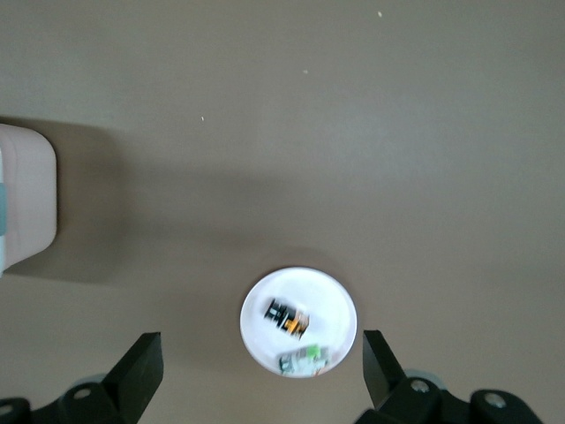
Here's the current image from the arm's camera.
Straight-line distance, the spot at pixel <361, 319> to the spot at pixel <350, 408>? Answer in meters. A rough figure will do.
That's roughly 0.16 m.
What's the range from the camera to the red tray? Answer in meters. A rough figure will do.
I can't spot any red tray.
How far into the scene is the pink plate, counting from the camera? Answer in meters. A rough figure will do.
I can't find the pink plate in this picture.
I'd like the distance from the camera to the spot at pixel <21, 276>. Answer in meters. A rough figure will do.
Somewhere near 0.57 m.
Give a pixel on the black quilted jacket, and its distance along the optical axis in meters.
I can't find the black quilted jacket in this picture.
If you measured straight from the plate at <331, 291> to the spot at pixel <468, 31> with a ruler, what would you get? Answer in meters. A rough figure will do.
Estimated: 0.42 m.
